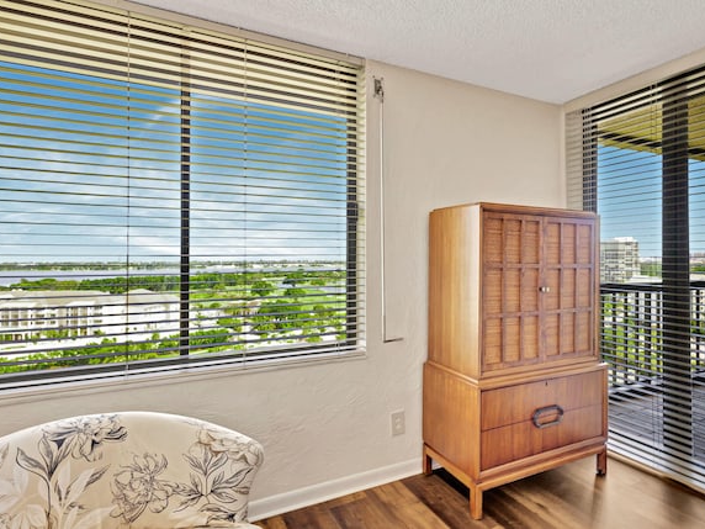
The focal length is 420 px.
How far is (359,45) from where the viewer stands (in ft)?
6.88

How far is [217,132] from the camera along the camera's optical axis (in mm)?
1976

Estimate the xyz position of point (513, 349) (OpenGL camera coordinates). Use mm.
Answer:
(794, -419, -2051)

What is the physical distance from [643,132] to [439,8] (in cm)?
150

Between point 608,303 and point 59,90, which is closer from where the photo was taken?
point 59,90

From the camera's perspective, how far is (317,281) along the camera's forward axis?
7.21 feet

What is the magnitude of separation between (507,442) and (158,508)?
4.95ft

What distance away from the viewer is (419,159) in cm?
238

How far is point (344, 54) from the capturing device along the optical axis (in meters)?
2.20

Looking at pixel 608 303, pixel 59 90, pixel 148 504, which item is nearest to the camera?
pixel 148 504

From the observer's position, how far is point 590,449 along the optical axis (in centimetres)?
220

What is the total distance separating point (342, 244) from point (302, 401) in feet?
2.71

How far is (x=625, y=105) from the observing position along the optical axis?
2.49 metres

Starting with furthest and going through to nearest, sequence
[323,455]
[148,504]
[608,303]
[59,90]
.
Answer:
[608,303], [323,455], [59,90], [148,504]

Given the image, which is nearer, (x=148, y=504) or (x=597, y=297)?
(x=148, y=504)

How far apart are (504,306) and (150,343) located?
1633 millimetres

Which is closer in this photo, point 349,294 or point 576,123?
point 349,294

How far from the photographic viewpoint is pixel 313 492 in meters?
2.11

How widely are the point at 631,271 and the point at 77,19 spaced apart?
305cm

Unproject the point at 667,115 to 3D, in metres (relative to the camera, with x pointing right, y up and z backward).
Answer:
(1.74, 0.82, -2.27)

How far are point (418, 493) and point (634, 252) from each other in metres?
1.85

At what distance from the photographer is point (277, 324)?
6.92 ft

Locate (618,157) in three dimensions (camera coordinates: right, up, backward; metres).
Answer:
(1.64, 0.66, -2.54)
